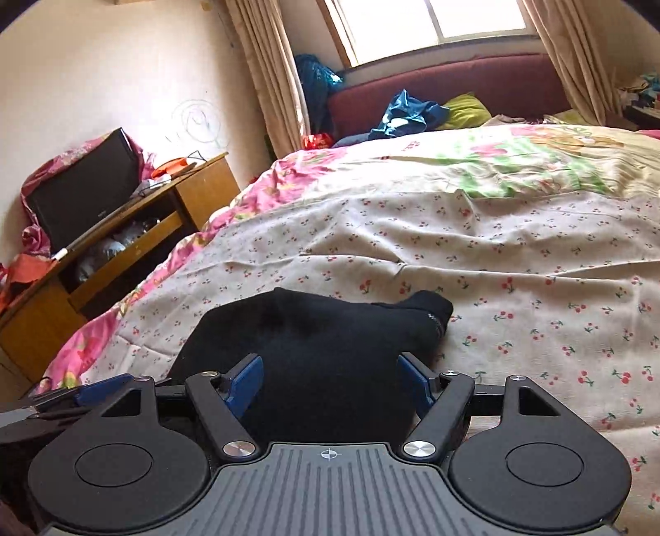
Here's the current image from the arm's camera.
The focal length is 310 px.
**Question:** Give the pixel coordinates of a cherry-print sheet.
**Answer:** <515, 288>

